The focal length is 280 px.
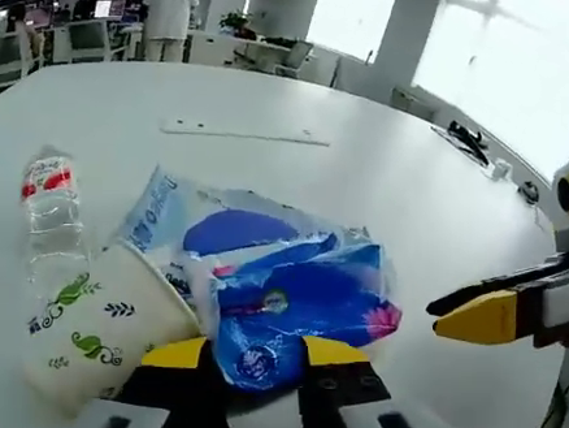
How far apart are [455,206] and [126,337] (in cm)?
57.3

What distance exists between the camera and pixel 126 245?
116 millimetres

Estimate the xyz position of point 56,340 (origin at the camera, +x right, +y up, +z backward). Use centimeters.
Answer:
(-9.2, -5.2, -7.4)

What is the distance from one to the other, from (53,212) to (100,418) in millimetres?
143

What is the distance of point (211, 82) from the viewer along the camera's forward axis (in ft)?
2.071

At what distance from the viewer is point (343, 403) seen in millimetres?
63

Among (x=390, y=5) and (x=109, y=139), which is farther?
(x=390, y=5)

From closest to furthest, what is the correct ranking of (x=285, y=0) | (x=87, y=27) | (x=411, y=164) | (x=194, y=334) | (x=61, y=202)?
1. (x=194, y=334)
2. (x=61, y=202)
3. (x=411, y=164)
4. (x=87, y=27)
5. (x=285, y=0)

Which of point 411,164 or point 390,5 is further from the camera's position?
point 390,5

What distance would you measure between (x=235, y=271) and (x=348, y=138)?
47.3 cm

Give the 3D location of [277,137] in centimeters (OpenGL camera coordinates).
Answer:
(-1.0, 12.7, -44.2)

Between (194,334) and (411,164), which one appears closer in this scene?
(194,334)

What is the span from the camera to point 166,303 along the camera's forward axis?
10.5 centimetres

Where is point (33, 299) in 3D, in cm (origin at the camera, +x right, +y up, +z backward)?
(-17.2, -6.0, -12.2)

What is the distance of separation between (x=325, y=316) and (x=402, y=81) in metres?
3.124

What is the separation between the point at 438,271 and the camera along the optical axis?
11.48 inches

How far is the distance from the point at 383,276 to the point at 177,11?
2.612 m

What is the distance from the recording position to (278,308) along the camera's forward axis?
157mm

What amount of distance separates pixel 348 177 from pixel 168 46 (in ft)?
8.269

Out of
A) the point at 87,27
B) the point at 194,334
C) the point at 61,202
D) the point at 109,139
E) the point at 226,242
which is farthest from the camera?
the point at 87,27

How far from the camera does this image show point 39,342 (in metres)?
0.070

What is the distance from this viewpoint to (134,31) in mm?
2009

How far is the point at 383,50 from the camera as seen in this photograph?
2.715 meters
